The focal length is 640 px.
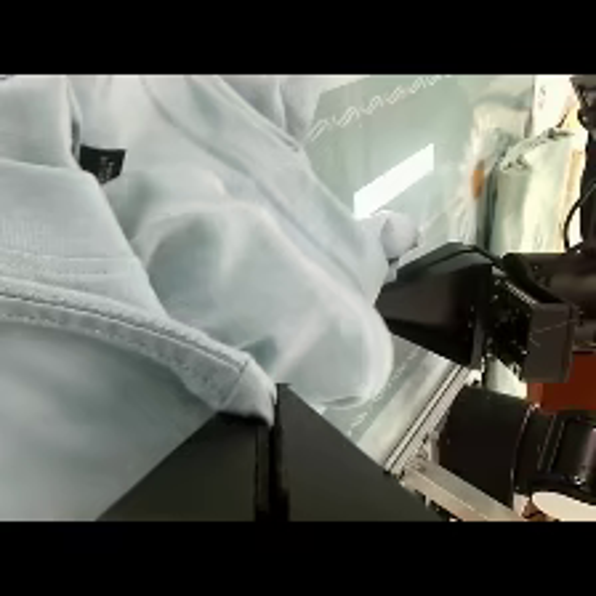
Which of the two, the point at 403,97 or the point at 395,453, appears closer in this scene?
the point at 403,97

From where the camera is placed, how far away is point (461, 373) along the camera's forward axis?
668 millimetres

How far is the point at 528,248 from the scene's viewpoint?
699mm

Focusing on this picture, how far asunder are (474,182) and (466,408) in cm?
22.3

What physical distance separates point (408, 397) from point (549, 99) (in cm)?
45.9

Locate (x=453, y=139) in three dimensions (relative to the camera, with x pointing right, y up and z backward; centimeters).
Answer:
(15.4, 14.8, -55.9)

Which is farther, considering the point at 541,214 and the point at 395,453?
the point at 541,214

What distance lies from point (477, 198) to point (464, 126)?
0.289 ft

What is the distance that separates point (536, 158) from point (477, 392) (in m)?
0.256

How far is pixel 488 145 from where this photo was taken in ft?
2.091

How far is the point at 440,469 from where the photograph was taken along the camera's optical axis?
0.588 m

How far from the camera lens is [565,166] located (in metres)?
0.766

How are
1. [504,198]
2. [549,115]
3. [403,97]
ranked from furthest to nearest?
1. [549,115]
2. [504,198]
3. [403,97]

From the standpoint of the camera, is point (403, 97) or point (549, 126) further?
point (549, 126)

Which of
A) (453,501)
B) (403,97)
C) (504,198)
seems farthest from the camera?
(504,198)

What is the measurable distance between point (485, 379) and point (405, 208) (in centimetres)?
30.4

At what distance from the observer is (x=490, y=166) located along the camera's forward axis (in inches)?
25.84

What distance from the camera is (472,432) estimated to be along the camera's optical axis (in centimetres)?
61.2

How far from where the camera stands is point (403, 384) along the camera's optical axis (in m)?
0.555

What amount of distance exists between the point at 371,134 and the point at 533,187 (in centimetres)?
30.8

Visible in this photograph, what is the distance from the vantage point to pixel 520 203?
65.7 cm

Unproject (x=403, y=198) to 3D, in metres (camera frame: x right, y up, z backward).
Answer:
(0.096, 0.085, -0.492)

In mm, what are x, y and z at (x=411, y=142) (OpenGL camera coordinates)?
(101, 127, -486)
